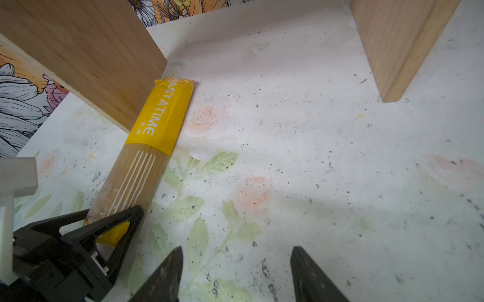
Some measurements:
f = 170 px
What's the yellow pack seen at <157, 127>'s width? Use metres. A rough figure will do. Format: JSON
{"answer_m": 0.07}
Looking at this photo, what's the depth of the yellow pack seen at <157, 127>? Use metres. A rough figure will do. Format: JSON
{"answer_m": 0.25}
